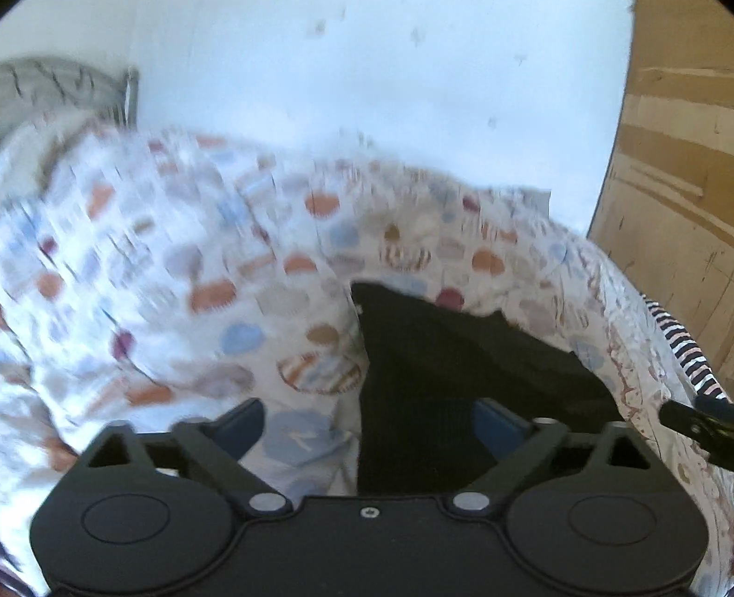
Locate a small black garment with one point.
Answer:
[459, 365]

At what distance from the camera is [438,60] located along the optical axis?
1176 mm

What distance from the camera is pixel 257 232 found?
1.758 feet

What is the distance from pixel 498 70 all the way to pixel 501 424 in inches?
60.83

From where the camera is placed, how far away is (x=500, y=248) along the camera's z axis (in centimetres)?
60.1

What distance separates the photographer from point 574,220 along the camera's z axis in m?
1.438

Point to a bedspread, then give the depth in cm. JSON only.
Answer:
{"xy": [180, 276], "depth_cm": 39.8}

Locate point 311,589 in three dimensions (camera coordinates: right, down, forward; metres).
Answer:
(-0.008, 0.042, 0.037)

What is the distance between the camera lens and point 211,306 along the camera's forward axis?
38.7 cm

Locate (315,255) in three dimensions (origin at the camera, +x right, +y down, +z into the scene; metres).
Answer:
(-0.080, -0.068, 0.539)

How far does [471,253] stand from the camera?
581 mm

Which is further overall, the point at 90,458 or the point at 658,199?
the point at 658,199

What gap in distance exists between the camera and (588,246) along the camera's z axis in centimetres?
72.3

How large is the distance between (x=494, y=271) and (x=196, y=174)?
1.790 feet

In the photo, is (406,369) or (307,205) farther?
(307,205)

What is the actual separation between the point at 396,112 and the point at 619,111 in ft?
3.559

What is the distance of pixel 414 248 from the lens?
1.918ft

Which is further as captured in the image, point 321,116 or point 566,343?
point 321,116

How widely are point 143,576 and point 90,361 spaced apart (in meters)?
0.409
